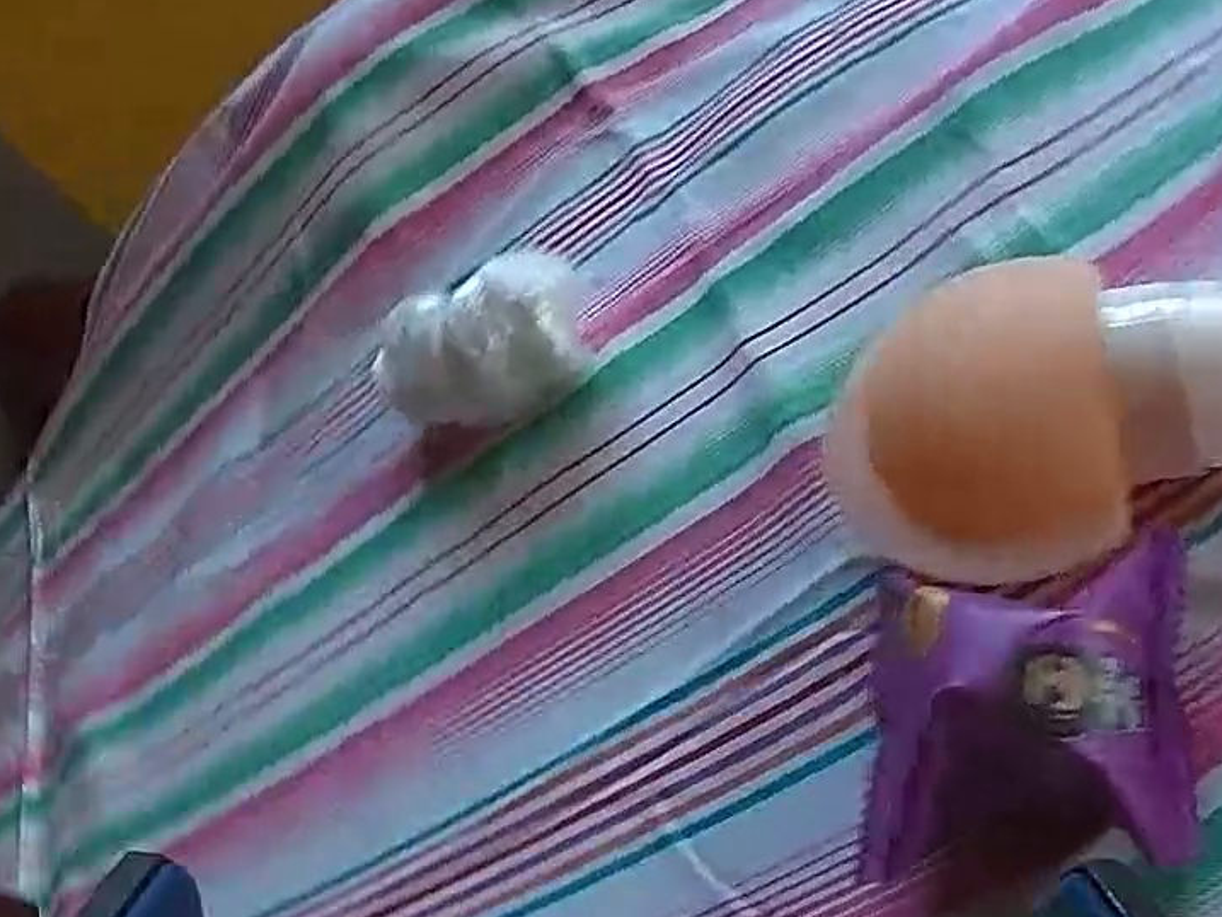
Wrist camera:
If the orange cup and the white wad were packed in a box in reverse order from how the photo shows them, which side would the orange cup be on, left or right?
left
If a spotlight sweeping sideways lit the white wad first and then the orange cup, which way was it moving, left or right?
right
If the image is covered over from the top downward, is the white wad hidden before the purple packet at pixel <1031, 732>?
yes
